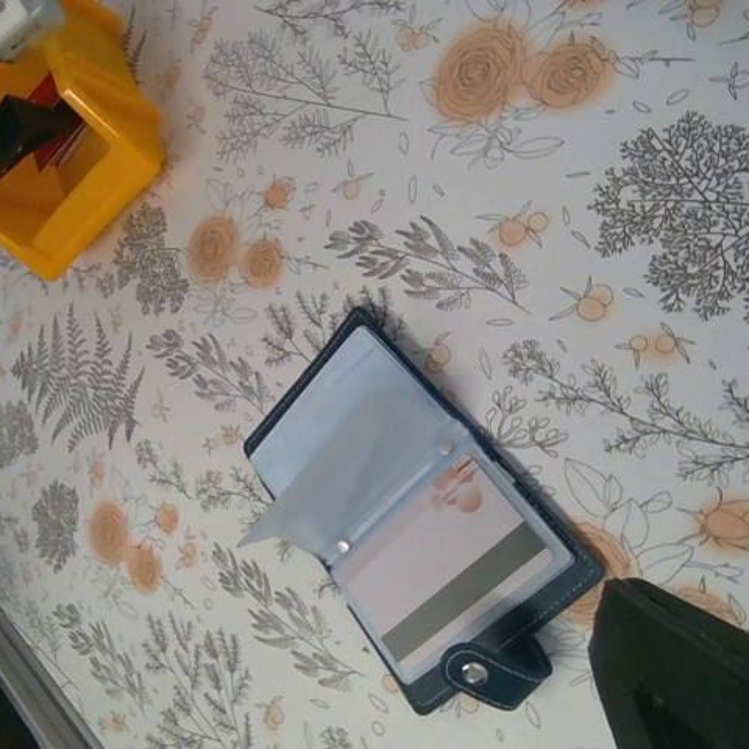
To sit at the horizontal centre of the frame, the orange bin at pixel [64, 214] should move right.
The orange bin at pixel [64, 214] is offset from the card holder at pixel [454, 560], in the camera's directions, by 8.2 in left, 7.1 in up and 5.4 in forward.
